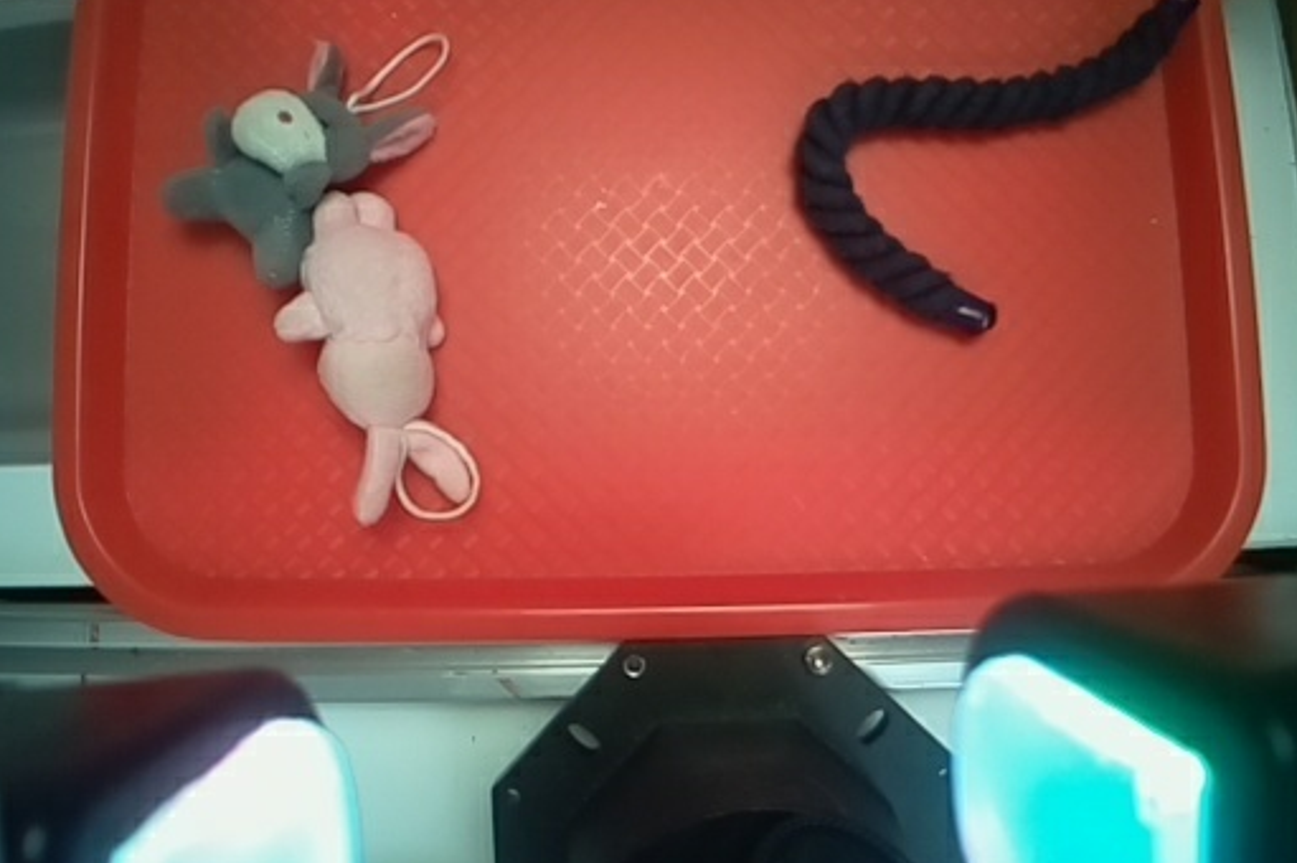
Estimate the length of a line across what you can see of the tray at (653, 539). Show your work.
Real span ≈ 40.0 cm
Edges: (64, 222), (1244, 222)
Span in the image = 1244 − 64 = 1180 px
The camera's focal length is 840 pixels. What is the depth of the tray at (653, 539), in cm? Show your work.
Distance = focal length × real span / span in the image = 840 × 40.0 / 1180 = 28.5 cm
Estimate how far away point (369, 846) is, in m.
0.273
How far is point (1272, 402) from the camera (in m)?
0.289
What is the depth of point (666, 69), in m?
0.289
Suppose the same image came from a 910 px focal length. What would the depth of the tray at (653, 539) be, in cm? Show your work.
Distance = focal length × real span / span in the image = 910 × 40.0 / 1180 = 30.8 cm
